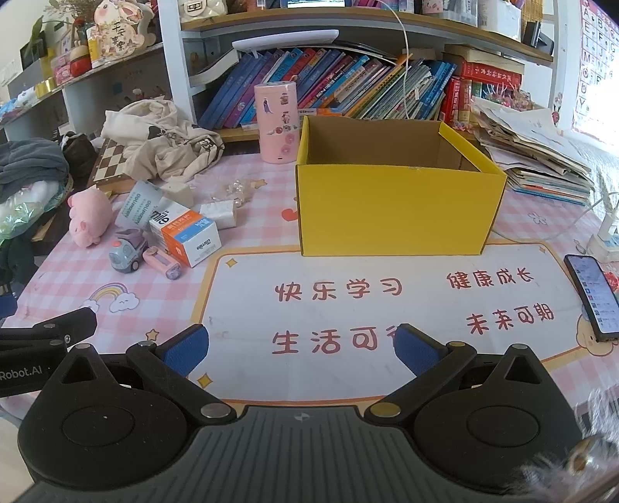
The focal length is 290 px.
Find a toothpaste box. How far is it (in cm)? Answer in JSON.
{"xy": [188, 235], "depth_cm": 33.0}
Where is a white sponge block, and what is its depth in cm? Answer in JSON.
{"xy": [177, 191], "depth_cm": 42.4}
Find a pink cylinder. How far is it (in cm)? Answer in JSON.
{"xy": [276, 98], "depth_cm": 47.7}
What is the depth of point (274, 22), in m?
0.505
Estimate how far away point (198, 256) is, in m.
0.344
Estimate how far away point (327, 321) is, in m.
0.277
